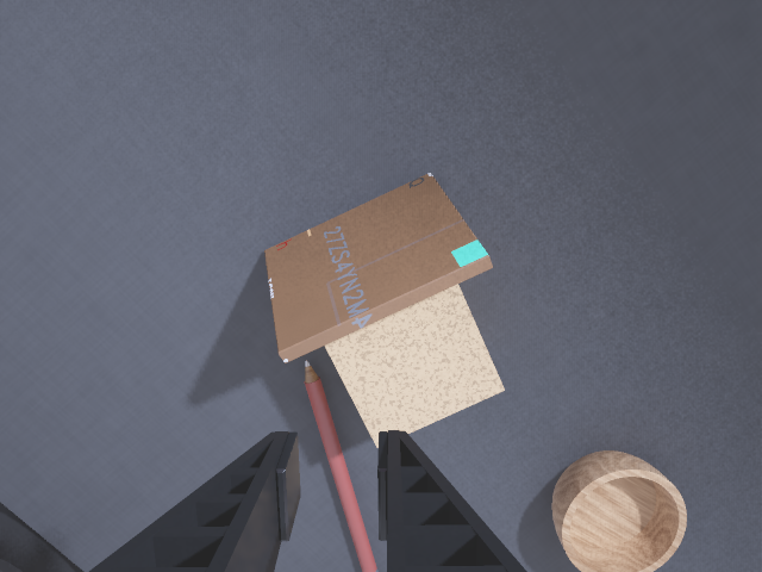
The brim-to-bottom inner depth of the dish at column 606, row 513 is 2.0 cm.
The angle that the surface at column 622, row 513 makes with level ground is 0 deg.
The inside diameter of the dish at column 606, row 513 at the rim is 5.6 cm.
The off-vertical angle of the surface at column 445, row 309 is 90 deg.
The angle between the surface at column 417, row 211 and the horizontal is 66 deg.
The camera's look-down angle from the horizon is 76 deg.
